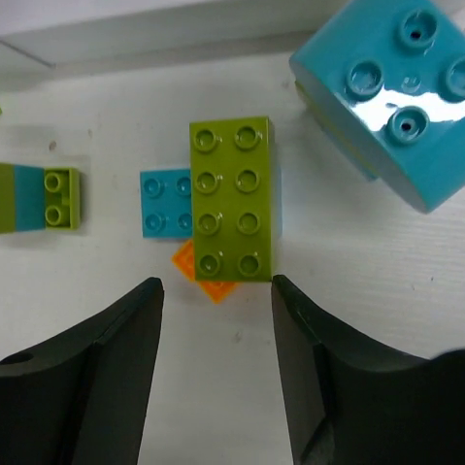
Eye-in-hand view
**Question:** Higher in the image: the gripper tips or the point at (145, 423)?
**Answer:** the gripper tips

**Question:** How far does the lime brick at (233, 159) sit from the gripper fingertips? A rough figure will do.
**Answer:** 2 inches

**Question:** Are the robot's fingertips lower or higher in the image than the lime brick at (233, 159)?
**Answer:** lower

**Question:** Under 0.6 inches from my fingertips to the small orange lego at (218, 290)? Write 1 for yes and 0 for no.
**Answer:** 0

